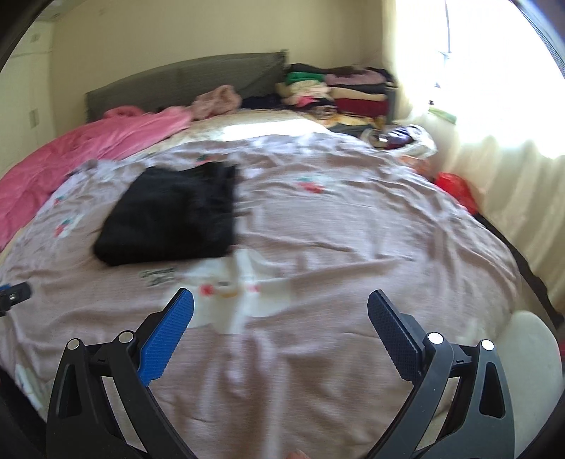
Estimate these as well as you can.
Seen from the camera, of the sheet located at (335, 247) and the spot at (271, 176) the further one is the spot at (271, 176).
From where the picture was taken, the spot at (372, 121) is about 61.4 inches away.
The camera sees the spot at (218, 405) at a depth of 4.9 inches.
